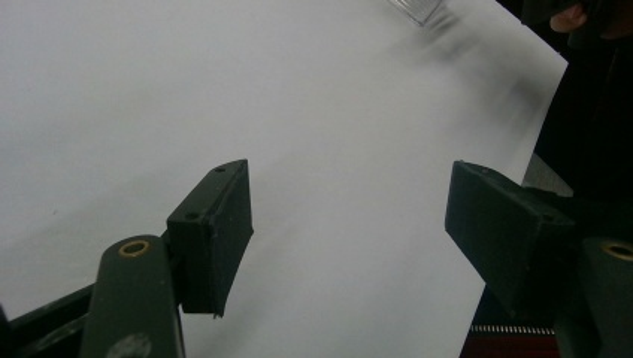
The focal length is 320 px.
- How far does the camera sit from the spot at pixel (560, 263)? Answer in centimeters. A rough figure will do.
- 7 centimeters
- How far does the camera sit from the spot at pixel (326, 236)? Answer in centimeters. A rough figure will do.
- 18 centimeters
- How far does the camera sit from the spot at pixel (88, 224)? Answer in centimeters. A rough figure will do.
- 14 centimeters
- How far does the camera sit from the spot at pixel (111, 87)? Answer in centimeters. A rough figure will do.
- 17 centimeters
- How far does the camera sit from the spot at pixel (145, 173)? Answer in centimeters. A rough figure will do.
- 16 centimeters
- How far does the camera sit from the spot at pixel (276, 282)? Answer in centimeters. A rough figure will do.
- 15 centimeters
